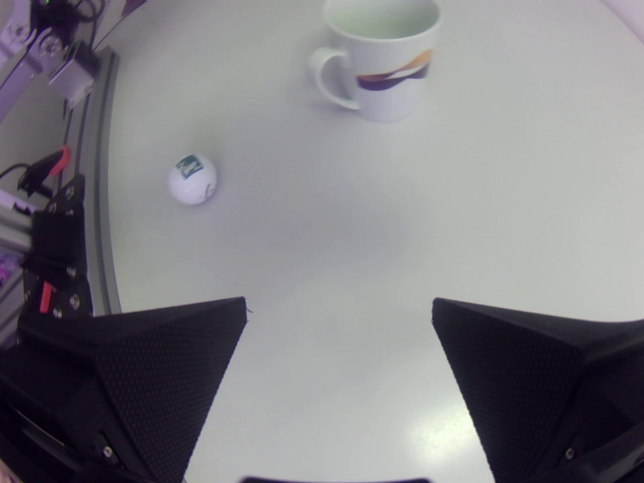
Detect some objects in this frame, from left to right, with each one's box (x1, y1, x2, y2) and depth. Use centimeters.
white golf ball: [168, 154, 217, 205]; 21.8 cm
white mug: [309, 0, 441, 121]; 16.6 cm

